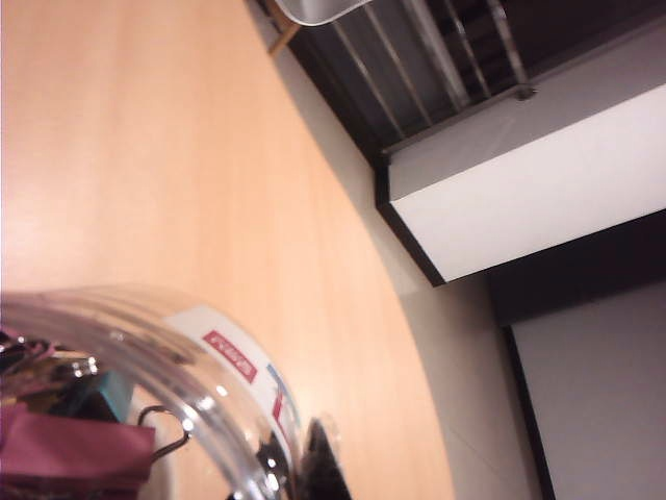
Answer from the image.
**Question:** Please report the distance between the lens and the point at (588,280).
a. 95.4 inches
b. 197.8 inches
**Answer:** b

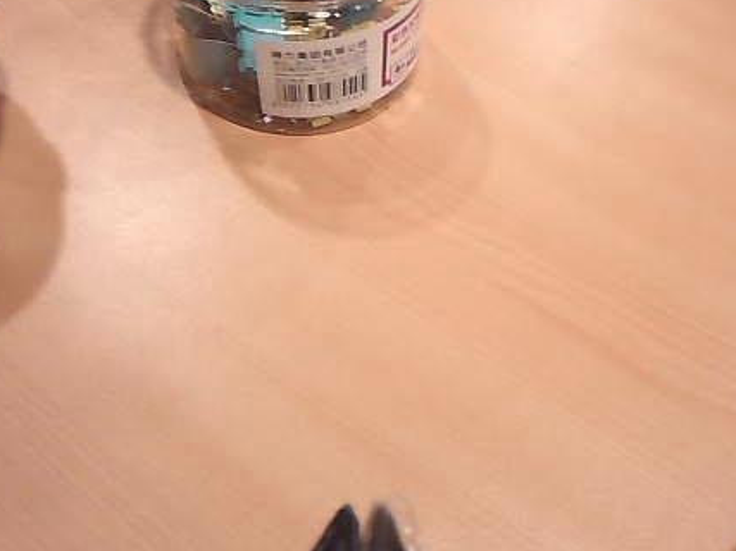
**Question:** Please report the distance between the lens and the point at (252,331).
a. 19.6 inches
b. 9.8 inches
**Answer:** b

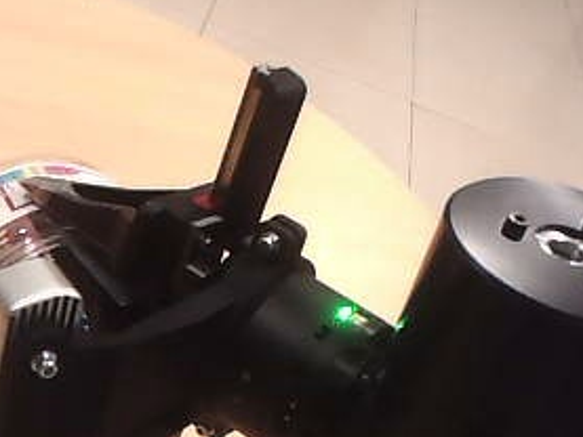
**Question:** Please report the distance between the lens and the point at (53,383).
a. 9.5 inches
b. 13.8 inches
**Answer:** a

